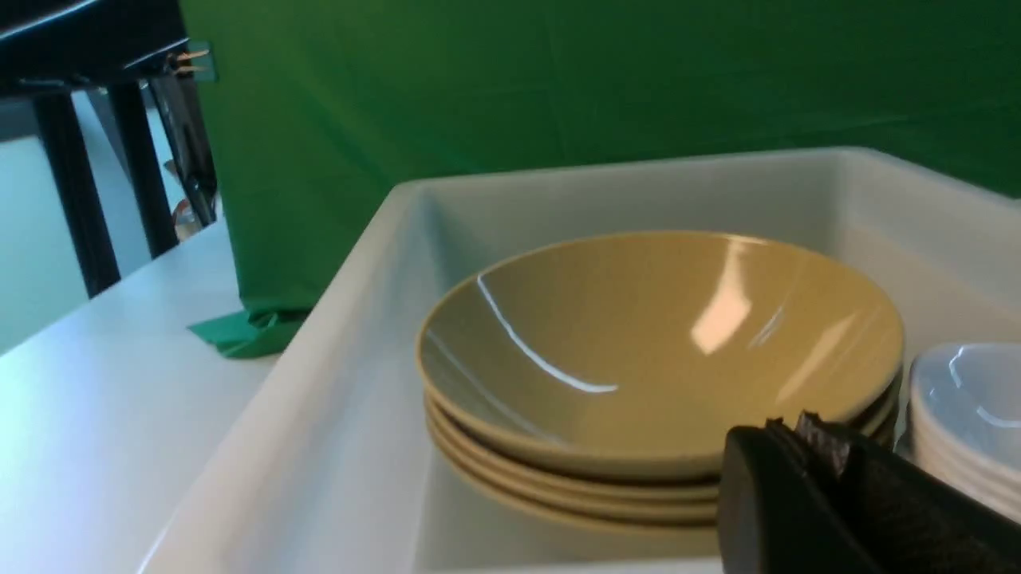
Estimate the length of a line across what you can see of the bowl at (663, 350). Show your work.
Real span ≈ 20.5 cm
Edges: (417, 357), (901, 357)
Span in pixels = 901 - 417 = 484 px
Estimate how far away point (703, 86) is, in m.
0.632
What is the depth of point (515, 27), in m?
0.631
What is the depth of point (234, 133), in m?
0.689
